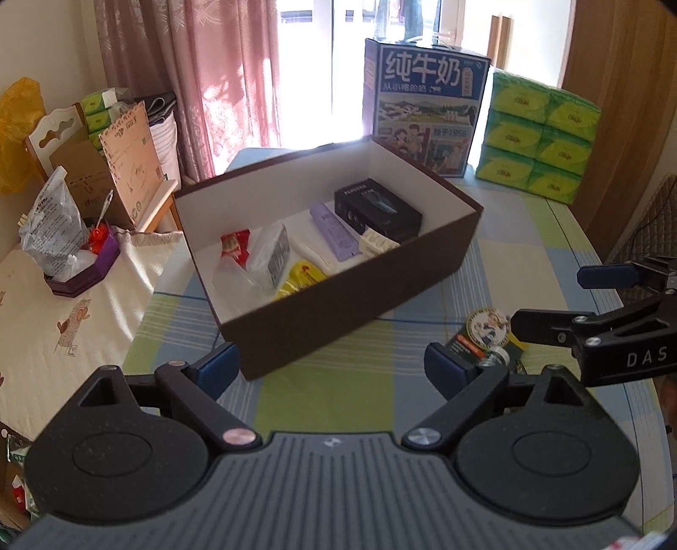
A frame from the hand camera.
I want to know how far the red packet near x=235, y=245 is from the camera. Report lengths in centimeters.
around 44.0 centimeters
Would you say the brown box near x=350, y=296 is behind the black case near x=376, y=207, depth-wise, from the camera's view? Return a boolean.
false
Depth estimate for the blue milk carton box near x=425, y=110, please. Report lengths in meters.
around 0.512 meters
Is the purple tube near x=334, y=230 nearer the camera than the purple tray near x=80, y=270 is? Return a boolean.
true
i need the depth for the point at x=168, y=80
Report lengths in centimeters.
around 123.9 centimeters
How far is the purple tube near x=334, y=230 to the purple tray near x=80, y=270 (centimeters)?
around 80.6 centimeters
